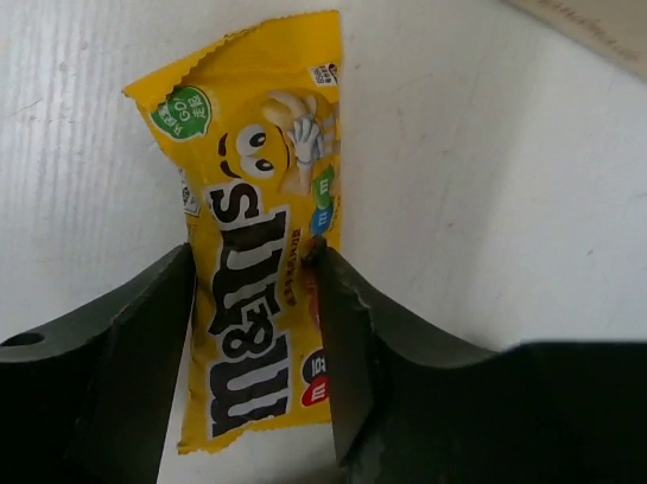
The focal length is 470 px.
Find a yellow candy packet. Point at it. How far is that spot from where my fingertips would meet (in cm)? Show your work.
Where the fingertips would meet: at (253, 258), depth ~ 14.9 cm
Yellow candy packet: at (242, 115), depth ~ 11.6 cm
Ahead = object depth - fingertip depth = 11.6 - 14.9 = -3.3 cm
Right of the fingertips ~ -0.1 cm
Down from the fingertips ~ -3.9 cm
Straight-line distance = sqrt(ahead**2 + right**2 + down**2) = sqrt((-3.3)**2 + (-0.1)**2 + (-3.9)**2) = 5.1 cm
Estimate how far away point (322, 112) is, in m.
0.125
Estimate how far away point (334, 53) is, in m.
0.130
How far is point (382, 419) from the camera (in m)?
0.065
